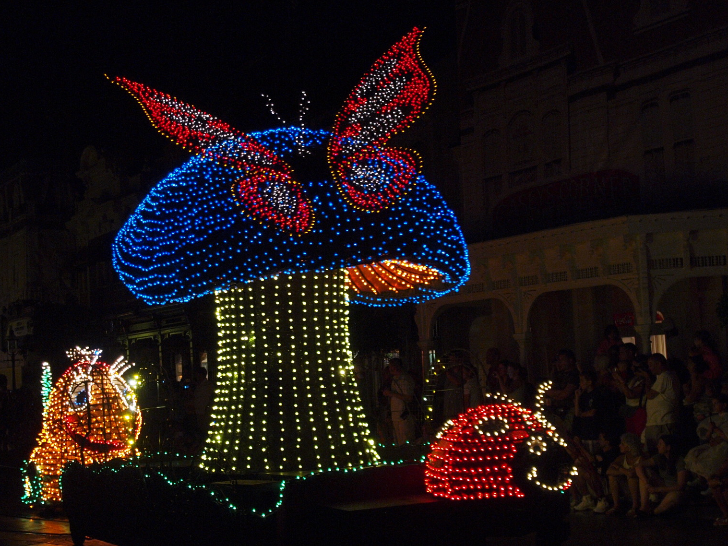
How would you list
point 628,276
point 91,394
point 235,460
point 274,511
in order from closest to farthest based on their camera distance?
1. point 274,511
2. point 235,460
3. point 91,394
4. point 628,276

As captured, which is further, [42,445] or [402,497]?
[42,445]

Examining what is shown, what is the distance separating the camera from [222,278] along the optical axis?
817 cm

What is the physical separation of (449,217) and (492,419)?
69.0 inches

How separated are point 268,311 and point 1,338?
118 feet

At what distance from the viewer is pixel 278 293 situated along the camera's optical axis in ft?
29.3

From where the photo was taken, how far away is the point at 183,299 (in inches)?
341

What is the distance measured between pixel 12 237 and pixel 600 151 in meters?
29.3

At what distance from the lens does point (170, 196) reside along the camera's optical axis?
8.61 metres

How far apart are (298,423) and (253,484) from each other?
1.19m

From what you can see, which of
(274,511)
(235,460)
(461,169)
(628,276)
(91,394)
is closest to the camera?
(274,511)

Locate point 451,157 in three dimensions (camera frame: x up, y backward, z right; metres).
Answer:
(2.48, -22.20, 1.86)

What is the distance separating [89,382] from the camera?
11.9 metres

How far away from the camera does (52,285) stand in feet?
131

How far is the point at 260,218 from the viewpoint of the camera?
8110 mm

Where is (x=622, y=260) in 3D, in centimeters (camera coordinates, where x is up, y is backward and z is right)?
(20, -1639, 406)

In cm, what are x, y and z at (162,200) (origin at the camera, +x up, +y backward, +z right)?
(61, -866, -170)

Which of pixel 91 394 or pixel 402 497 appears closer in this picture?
pixel 402 497

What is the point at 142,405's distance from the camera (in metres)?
22.7

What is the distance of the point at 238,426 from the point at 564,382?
5269 mm

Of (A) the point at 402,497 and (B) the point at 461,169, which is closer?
(A) the point at 402,497

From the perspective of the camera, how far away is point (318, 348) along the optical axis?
29.4ft

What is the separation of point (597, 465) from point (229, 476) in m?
4.92
